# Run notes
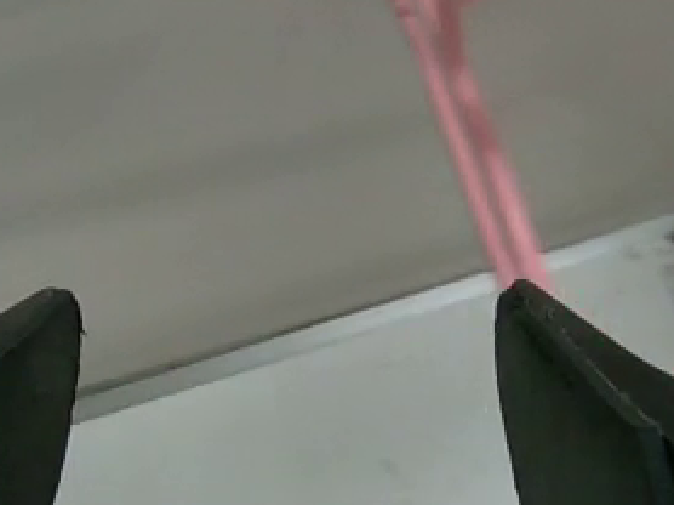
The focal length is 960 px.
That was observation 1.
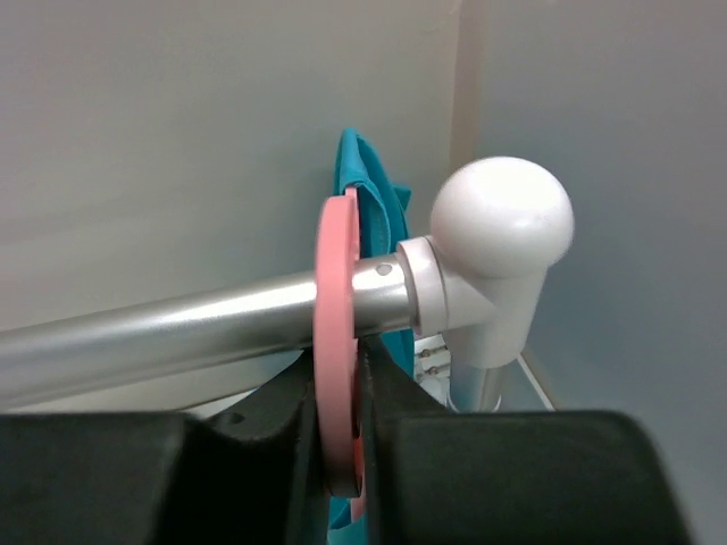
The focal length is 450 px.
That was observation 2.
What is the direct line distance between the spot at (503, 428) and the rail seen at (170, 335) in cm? 9.0 centimetres
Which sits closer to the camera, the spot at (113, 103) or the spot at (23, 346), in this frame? the spot at (23, 346)
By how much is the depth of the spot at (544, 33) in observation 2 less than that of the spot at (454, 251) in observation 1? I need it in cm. 48.5 centimetres
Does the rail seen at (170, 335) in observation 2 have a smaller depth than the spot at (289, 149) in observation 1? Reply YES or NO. YES
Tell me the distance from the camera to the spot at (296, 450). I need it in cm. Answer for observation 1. 70.5 centimetres
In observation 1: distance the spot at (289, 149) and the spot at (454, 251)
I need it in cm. 18.2 centimetres
